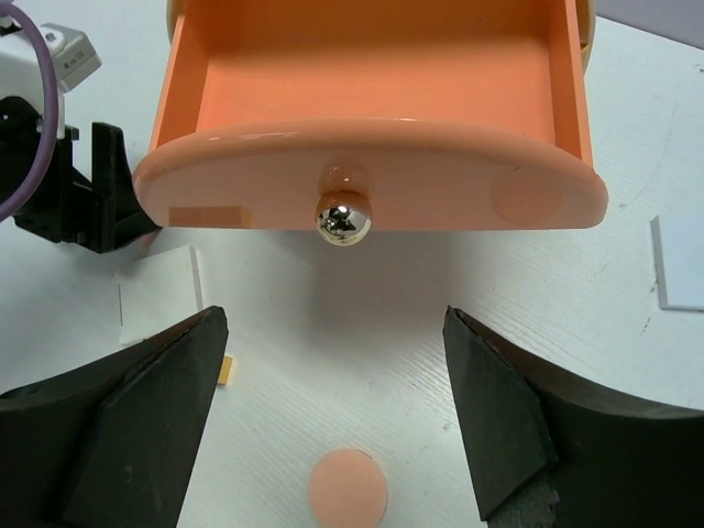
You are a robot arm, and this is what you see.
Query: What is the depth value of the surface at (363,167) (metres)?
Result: approximately 0.146 m
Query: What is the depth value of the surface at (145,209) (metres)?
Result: approximately 0.199 m
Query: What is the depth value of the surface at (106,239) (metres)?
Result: approximately 0.346 m
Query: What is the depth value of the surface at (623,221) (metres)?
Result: approximately 0.354 m
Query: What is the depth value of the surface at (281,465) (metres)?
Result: approximately 0.335 m
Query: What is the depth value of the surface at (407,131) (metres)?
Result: approximately 0.131 m
